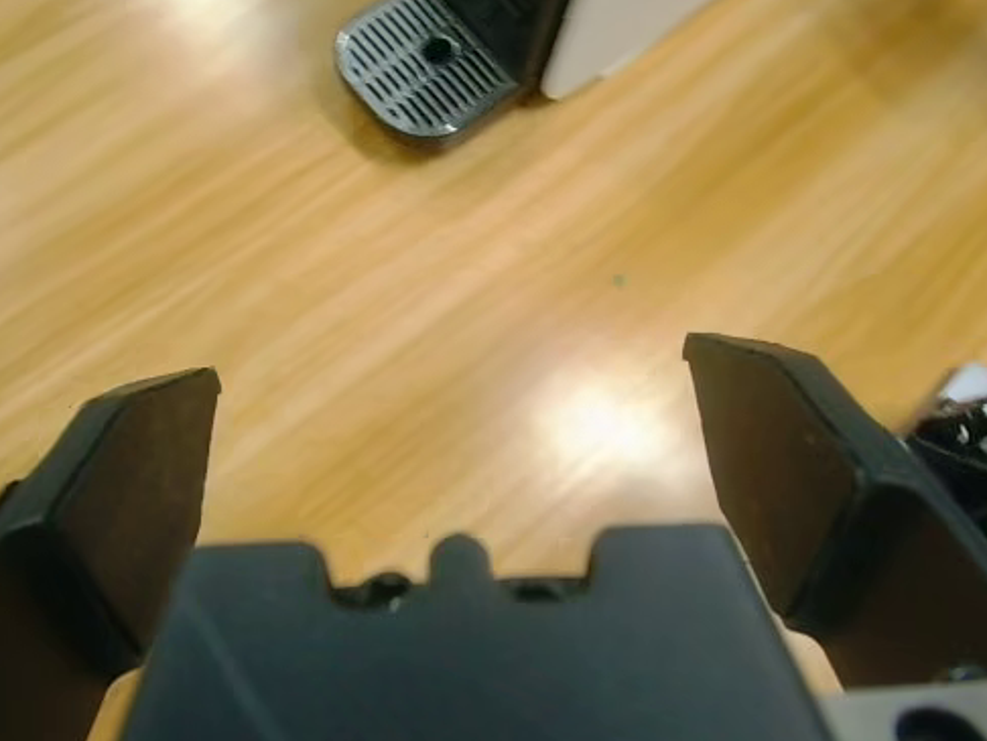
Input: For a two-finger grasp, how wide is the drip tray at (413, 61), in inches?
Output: 3.3 in, roughly.
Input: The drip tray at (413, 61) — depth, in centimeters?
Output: I'd estimate 32.2 cm.
